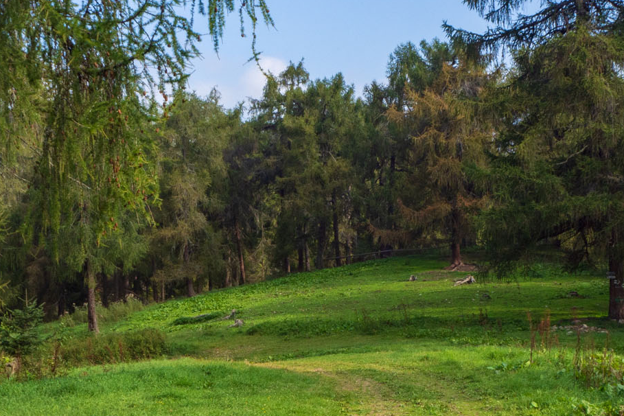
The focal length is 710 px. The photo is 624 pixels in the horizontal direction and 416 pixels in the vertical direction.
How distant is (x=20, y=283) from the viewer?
49.8 metres

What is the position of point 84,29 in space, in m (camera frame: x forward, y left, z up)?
(6.30, 1.86, 1.47)

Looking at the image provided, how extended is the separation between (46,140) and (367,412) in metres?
7.08

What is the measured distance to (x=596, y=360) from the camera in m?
12.8

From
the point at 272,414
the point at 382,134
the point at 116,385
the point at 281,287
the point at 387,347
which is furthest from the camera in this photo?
the point at 382,134

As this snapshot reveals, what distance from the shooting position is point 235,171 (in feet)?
176

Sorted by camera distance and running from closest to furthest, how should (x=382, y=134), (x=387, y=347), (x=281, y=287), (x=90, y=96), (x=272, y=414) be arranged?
(x=90, y=96) < (x=272, y=414) < (x=387, y=347) < (x=281, y=287) < (x=382, y=134)

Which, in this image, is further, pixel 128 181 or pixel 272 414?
pixel 272 414

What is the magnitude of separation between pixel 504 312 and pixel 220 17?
2166 centimetres

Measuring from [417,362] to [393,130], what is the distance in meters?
37.5

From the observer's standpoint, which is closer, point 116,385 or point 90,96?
point 90,96

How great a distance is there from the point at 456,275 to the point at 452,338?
17.3 metres

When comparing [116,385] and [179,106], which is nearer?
[179,106]

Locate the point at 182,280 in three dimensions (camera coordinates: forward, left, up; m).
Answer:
(53.41, 9.32, -5.40)

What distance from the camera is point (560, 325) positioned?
73.7 ft

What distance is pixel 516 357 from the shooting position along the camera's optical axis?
49.8ft

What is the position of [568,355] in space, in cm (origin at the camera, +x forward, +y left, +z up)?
(1459, -551, -318)

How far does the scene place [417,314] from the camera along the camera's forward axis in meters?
26.4

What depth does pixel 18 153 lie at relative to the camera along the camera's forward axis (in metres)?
7.41

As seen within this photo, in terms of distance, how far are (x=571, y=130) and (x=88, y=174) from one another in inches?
784

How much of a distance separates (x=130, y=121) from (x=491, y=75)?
104 feet

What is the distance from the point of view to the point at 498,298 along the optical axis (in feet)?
97.1

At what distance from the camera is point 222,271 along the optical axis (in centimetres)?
5121
